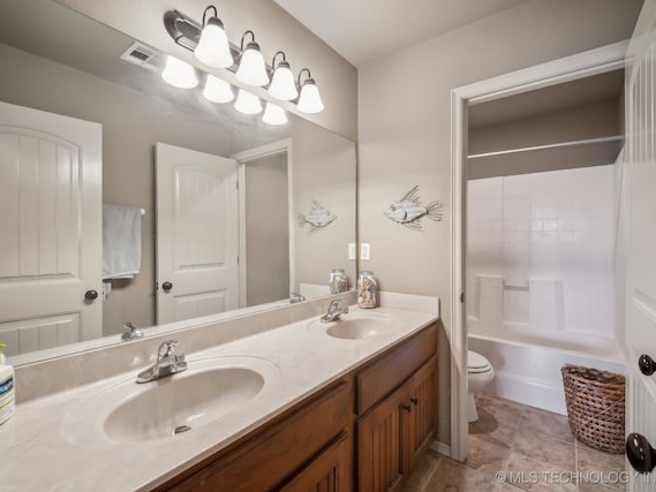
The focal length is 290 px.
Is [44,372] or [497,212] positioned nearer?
[44,372]

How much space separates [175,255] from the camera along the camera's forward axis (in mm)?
1142

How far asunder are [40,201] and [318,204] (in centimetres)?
122

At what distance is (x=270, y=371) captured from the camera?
3.10ft

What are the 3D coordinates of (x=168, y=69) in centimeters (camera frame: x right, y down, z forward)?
(-58, -65, 110)

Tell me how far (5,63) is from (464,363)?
2123 mm

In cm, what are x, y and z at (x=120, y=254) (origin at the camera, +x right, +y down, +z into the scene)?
(-68, 3, 100)

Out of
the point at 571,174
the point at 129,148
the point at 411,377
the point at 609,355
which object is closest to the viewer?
the point at 129,148

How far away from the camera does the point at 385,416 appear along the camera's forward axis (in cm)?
119

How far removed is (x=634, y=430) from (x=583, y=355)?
1279 mm

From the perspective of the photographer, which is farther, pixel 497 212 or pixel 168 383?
pixel 497 212

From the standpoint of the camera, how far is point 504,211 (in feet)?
9.41

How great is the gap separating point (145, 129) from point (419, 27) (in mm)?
1486

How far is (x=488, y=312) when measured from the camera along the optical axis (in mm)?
2895

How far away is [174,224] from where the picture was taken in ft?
3.72

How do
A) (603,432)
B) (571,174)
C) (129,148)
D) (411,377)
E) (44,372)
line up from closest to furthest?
1. (44,372)
2. (129,148)
3. (411,377)
4. (603,432)
5. (571,174)

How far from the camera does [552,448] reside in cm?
170

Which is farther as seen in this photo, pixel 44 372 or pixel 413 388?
pixel 413 388

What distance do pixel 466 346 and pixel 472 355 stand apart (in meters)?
0.65

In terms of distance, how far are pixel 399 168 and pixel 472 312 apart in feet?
6.40

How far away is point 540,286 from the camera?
267cm

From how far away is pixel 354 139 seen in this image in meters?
1.97

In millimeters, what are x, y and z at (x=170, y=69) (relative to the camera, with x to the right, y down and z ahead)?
(-580, -651, 1103)
